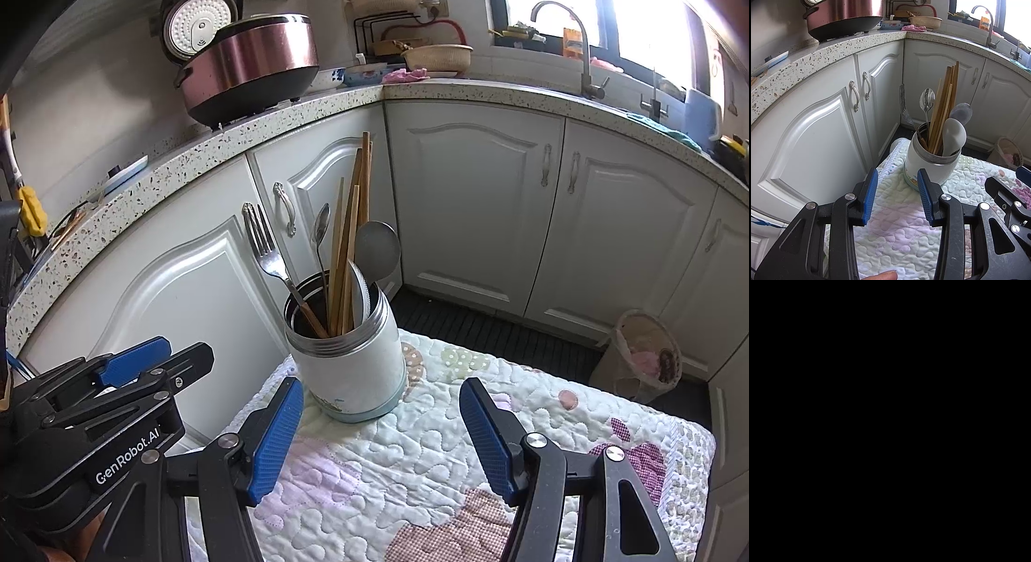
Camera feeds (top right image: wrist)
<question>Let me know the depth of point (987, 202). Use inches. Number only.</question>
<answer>9.2</answer>
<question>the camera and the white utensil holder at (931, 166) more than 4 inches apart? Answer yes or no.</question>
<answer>yes</answer>
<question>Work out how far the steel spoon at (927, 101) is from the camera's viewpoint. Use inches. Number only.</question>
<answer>8.7</answer>
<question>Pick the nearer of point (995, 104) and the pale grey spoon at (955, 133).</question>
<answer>pale grey spoon at (955, 133)</answer>
